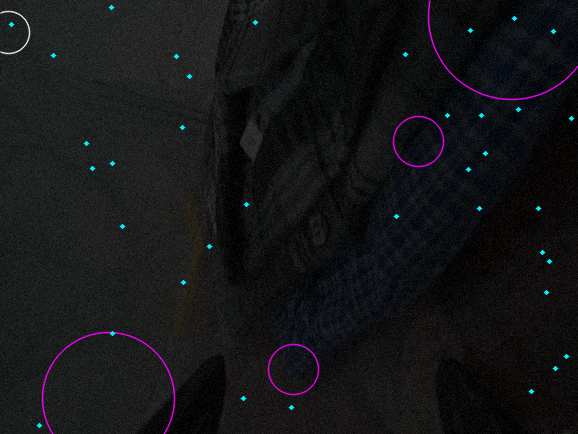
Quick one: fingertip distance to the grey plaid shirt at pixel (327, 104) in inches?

about 3.4 inches

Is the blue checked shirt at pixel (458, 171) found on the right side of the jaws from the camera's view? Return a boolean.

true

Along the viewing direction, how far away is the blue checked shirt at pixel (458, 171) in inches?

about 2.5 inches

